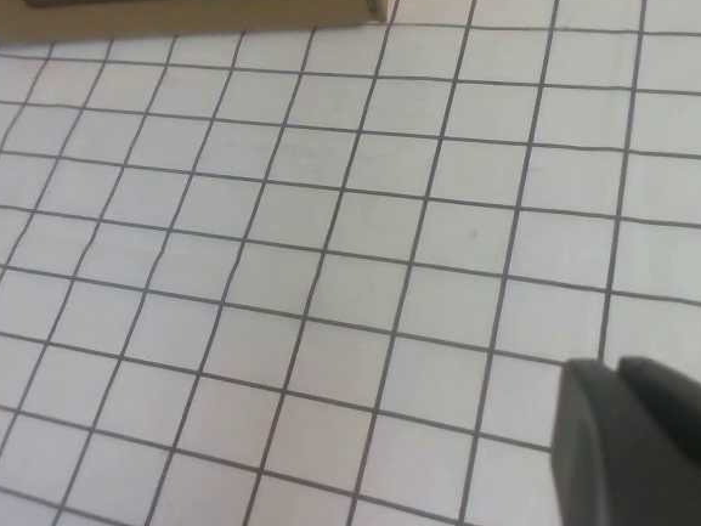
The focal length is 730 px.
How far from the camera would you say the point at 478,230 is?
384 mm

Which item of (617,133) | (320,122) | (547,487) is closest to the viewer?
(547,487)

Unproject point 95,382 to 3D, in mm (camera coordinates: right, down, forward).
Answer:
(-138, 65, 395)

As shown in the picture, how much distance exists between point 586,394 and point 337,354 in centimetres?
27.2

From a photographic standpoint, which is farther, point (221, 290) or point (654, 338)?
point (221, 290)

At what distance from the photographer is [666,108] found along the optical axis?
39.1 cm

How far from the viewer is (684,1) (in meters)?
0.42

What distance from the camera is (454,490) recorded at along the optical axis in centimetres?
32.9

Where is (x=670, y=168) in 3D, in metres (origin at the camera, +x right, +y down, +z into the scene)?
(0.159, -0.047, 0.376)

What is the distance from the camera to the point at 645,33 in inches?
16.39

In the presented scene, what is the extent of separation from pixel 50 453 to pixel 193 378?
0.09m

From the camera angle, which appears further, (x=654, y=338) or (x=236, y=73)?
(x=236, y=73)

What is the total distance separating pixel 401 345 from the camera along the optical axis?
36.5 centimetres

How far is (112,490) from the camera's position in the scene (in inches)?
14.37

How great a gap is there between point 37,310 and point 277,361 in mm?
155

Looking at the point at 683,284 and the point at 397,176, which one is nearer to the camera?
the point at 683,284

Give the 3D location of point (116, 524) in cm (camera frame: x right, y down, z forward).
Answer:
(-11.5, 12.8, 35.7)

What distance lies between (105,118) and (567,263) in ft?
1.01

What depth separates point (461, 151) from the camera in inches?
16.06

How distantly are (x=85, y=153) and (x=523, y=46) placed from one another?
0.28 m

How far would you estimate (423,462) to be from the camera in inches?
13.28

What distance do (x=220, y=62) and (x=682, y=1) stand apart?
0.28 metres

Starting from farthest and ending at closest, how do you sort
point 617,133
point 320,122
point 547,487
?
point 320,122, point 617,133, point 547,487
